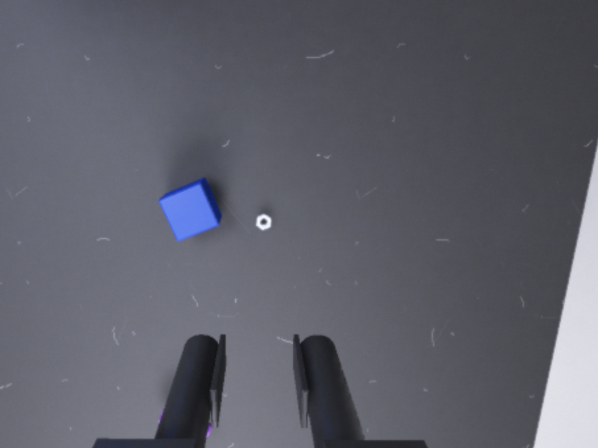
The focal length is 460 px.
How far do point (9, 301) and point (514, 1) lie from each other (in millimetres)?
568

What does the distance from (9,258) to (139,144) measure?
18.4 centimetres

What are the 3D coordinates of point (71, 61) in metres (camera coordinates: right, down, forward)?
(-0.209, -0.149, 0.415)

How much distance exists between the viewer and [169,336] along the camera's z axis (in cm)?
48.4

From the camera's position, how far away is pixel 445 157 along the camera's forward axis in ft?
1.535

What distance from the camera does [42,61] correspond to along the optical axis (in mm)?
413

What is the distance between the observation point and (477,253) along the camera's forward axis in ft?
1.618

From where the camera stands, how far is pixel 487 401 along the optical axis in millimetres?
536

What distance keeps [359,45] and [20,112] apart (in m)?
0.323

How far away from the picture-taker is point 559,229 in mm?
495

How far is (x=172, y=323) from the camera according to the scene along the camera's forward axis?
481 millimetres

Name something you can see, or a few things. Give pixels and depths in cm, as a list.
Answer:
- nut (260, 225): 45.9 cm
- block (190, 209): 41.3 cm

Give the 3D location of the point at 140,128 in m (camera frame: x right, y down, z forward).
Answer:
(-0.152, -0.090, 0.434)

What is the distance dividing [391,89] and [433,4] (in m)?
0.077

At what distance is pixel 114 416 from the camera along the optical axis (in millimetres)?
500
